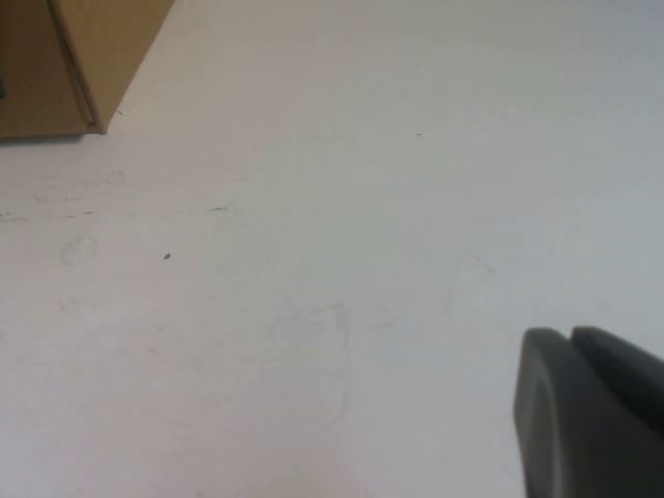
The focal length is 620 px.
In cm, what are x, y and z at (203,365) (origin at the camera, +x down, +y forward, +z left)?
(4.9, 28.2, 5.4)

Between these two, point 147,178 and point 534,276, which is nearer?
point 534,276

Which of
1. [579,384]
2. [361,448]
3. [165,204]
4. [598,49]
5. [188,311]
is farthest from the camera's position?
[598,49]

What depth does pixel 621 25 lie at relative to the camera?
1.753 feet

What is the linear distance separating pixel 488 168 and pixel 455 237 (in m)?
0.070

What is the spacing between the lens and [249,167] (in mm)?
401

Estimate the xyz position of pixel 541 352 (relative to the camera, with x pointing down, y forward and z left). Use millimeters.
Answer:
(15, 100, -35)

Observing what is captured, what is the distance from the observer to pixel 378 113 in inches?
17.50

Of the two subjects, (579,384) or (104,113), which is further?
(104,113)

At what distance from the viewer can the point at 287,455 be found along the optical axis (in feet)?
0.808

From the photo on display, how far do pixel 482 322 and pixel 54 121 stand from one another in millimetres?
315

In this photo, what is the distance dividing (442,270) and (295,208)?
9.7cm

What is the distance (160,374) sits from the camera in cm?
28.0

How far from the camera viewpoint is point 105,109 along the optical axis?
0.443 m

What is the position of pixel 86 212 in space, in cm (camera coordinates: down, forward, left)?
(-2.6, 37.4, 14.1)

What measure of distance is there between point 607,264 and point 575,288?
0.027m

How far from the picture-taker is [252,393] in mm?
269

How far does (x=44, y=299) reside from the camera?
0.320m

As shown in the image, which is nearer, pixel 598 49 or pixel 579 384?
pixel 579 384

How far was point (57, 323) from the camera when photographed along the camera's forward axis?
0.307 metres

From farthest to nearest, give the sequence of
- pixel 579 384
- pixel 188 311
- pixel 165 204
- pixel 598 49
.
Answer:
pixel 598 49, pixel 165 204, pixel 188 311, pixel 579 384

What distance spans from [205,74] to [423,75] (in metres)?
0.173

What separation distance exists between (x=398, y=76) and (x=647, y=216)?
0.220 m
